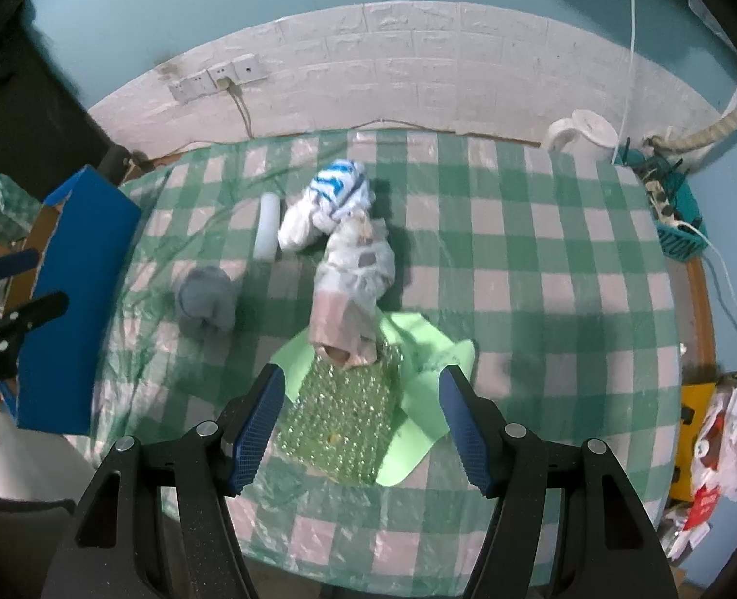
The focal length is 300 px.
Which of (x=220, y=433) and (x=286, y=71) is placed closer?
(x=220, y=433)

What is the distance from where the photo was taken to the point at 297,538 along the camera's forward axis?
0.161 meters

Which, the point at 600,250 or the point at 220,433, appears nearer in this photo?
the point at 220,433

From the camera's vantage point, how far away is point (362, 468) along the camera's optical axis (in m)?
0.185

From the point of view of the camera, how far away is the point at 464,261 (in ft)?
0.784

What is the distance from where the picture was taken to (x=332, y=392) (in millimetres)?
201

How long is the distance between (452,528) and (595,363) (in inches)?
6.60

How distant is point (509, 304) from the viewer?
222 millimetres

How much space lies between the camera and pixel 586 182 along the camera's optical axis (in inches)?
8.95

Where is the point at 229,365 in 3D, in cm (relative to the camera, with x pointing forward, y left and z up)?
(23.2, 11.9, -5.7)

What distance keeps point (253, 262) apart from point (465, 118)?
2.245 feet

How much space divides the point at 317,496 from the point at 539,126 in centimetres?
87.5

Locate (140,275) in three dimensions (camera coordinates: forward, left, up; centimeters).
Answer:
(25.7, 24.9, 2.6)

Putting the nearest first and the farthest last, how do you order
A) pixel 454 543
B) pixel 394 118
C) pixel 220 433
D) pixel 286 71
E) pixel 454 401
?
pixel 220 433 < pixel 454 401 < pixel 454 543 < pixel 286 71 < pixel 394 118

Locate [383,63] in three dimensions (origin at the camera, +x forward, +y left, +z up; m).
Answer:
(0.534, -0.037, 0.545)

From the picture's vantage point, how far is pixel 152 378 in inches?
8.96

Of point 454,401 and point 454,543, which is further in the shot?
point 454,543

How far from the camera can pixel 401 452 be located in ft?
0.624

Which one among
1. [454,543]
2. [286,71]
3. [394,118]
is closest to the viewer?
[454,543]

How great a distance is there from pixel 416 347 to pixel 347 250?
0.088 metres

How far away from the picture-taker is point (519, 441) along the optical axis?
2.66 inches

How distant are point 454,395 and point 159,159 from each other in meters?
1.336

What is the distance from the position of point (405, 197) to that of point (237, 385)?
8.69 inches
